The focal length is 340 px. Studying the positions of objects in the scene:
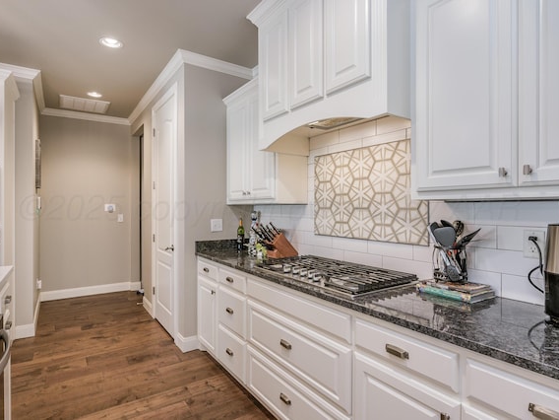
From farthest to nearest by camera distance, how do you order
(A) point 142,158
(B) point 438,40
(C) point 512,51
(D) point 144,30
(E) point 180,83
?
(A) point 142,158
(E) point 180,83
(D) point 144,30
(B) point 438,40
(C) point 512,51

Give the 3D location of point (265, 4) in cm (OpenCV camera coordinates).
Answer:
(-10, -137, 225)

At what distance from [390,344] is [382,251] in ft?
2.85

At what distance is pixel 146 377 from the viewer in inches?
101

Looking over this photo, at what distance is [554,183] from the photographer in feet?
3.82

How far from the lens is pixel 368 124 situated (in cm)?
217

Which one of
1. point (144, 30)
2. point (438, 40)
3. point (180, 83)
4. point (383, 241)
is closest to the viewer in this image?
point (438, 40)

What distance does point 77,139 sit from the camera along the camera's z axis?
473 cm

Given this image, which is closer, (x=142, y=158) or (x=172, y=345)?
(x=172, y=345)

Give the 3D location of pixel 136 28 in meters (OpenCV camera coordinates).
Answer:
(-1.10, -1.39, 2.55)

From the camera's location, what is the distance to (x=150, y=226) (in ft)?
13.7

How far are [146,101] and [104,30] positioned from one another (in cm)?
155

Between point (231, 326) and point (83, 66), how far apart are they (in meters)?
2.84

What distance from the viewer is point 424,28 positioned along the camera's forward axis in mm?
1530

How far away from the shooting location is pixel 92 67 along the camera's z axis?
127 inches

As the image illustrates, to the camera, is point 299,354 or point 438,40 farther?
point 299,354

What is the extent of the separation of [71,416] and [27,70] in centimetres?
318

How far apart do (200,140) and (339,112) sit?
5.47 ft

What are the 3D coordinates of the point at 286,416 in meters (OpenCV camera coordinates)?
(0.04, 1.14, 1.87)

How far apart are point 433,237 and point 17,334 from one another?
389 centimetres

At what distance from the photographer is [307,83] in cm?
197

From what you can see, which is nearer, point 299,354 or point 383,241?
point 299,354

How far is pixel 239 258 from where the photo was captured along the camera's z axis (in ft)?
8.53
